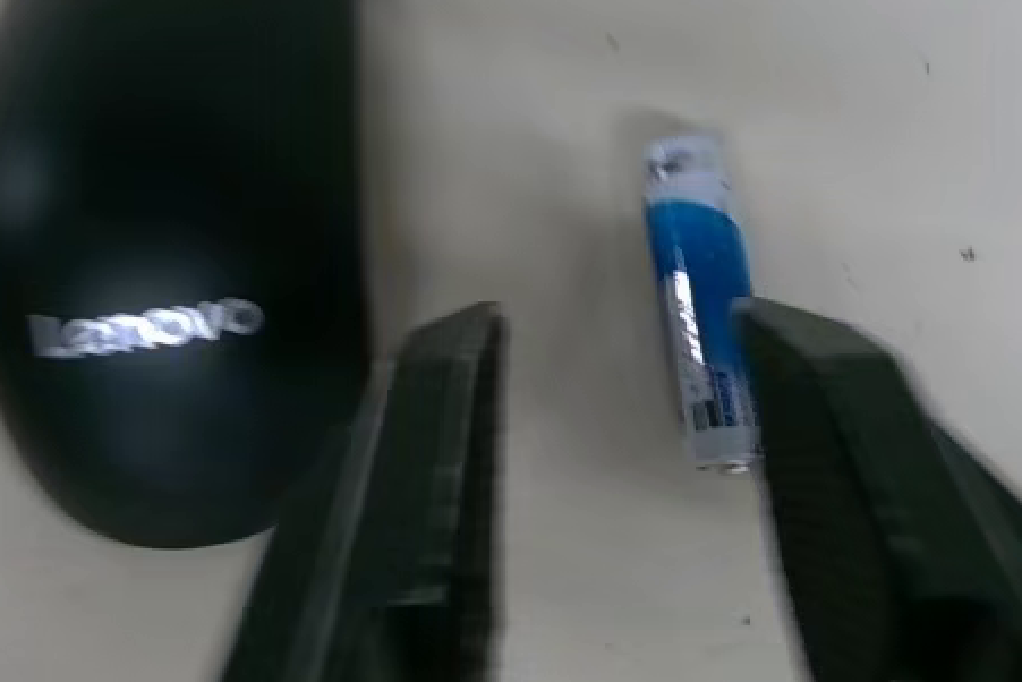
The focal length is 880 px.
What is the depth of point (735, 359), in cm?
12.2
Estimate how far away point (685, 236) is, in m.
0.129
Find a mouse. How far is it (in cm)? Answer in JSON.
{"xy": [177, 304], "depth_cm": 10.9}
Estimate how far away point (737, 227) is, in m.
0.132
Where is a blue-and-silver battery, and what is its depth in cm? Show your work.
Position in the image: (696, 241)
Endpoints: (664, 311), (749, 296)
Size in pixels = √((749 - 664)² + (311 - 296)²) = 86 px
Physical size ≈ 1.2 cm
Distance from the camera = focal length · physical size / size in pixels = 880 · 1.2 / 86 = 12.3 cm
